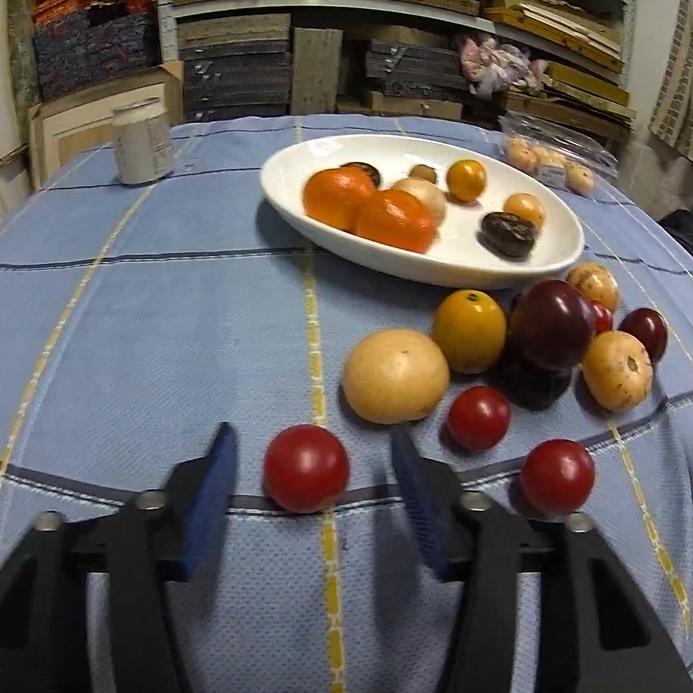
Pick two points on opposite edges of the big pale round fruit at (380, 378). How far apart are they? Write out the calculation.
True size ~ 4.5 cm
Endpoints: (341, 386), (448, 365)
Size in the image = sqrt((448 - 341)**2 + (386 - 365)**2) = 109 px
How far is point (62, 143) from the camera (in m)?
0.961
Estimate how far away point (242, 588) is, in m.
0.102
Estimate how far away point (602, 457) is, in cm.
13.3
